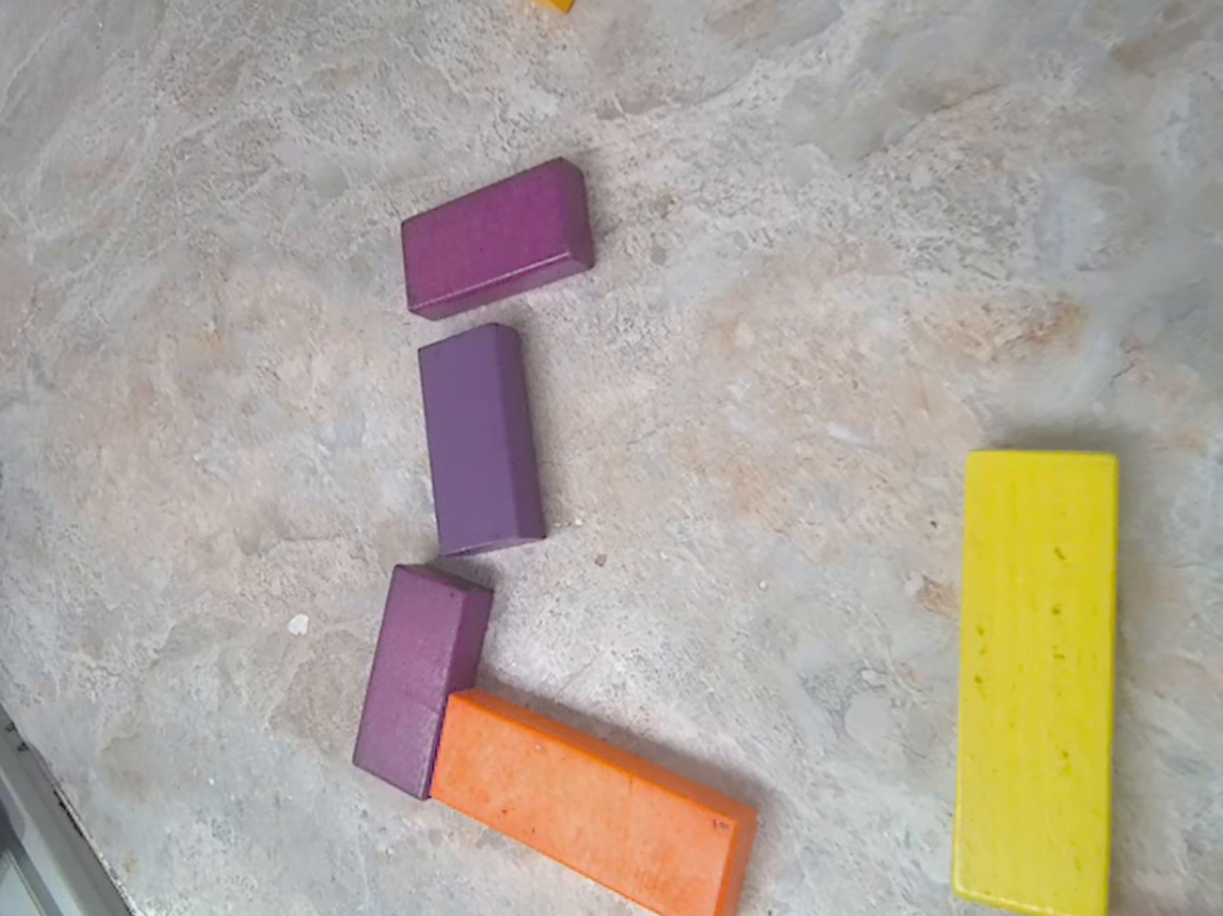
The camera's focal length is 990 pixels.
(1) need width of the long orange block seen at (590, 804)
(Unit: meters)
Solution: ~0.03 meters
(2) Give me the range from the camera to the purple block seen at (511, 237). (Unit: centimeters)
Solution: ~30 centimeters
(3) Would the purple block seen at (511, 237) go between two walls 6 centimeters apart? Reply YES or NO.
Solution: YES
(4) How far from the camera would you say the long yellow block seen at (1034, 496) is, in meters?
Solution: ~0.22 meters
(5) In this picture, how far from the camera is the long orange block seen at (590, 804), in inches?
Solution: ~10 inches
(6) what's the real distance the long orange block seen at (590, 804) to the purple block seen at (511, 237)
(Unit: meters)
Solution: ~0.15 meters
